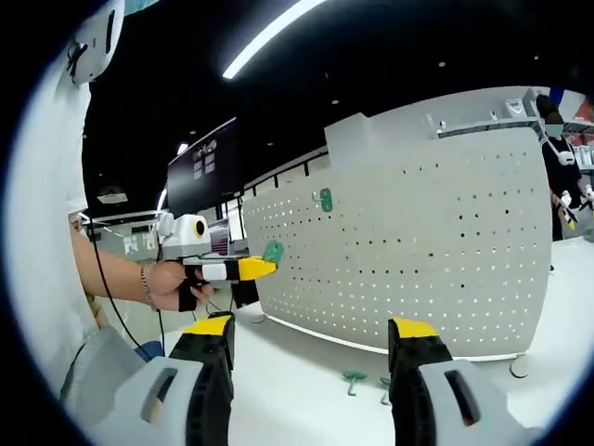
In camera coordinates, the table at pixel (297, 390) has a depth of 25.4 cm.
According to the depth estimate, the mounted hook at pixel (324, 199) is 37.5 cm from the camera.
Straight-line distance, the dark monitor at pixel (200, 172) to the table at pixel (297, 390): 90.8 cm.
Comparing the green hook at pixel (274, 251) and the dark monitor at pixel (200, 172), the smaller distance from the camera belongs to the green hook.
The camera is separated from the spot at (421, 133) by 216.1 cm.
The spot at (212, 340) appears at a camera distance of 7.6 cm.
